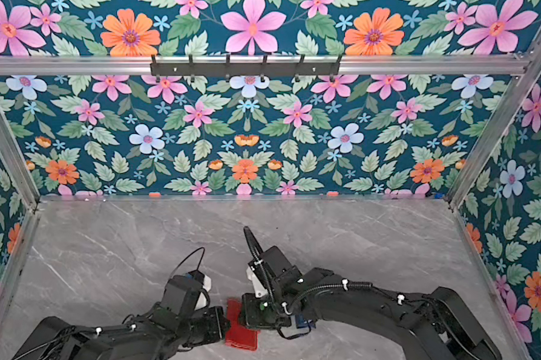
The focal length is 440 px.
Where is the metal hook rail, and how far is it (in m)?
(190, 69), 0.941 m
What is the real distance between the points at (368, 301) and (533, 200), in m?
0.626
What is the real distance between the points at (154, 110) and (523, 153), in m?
0.851
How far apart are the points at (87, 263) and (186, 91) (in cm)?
48.1
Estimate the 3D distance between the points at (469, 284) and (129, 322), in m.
0.816
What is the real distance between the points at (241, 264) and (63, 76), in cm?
59.7
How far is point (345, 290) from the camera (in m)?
0.652
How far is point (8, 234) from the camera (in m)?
1.178
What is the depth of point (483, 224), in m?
1.148
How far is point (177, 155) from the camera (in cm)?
116.9
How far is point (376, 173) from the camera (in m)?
1.207
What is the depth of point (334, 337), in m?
0.968
